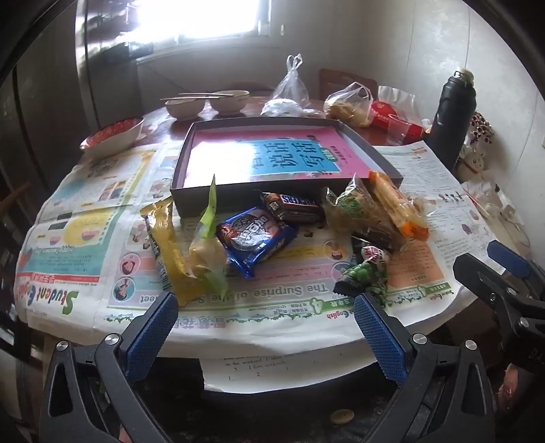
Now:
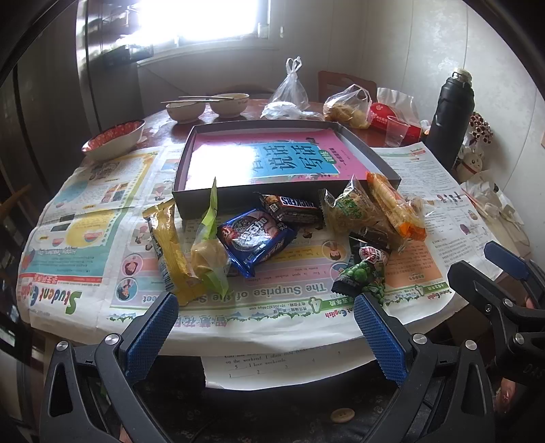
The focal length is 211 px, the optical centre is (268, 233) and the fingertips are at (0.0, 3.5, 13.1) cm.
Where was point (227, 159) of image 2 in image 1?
[227, 157]
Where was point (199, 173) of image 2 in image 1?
[198, 171]
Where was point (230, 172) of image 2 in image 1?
[230, 170]
